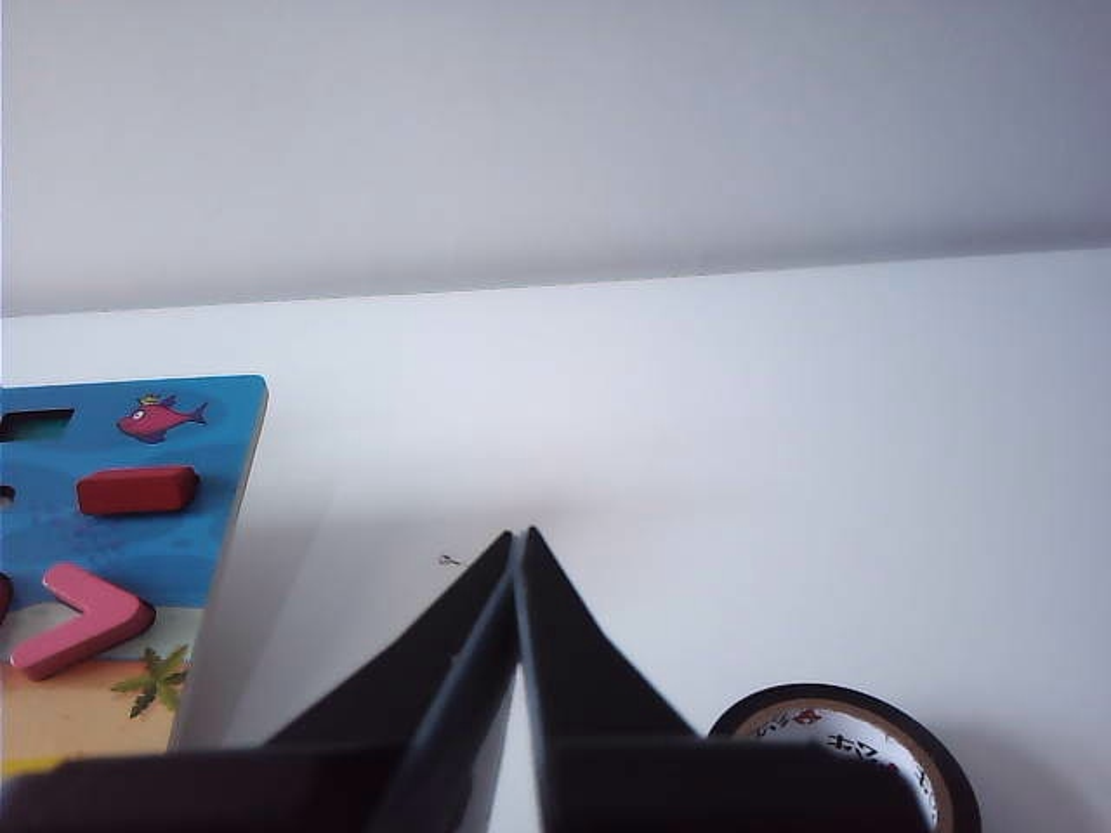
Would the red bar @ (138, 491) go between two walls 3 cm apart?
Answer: yep
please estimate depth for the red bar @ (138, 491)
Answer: The camera is 0.250 m from the red bar @ (138, 491).
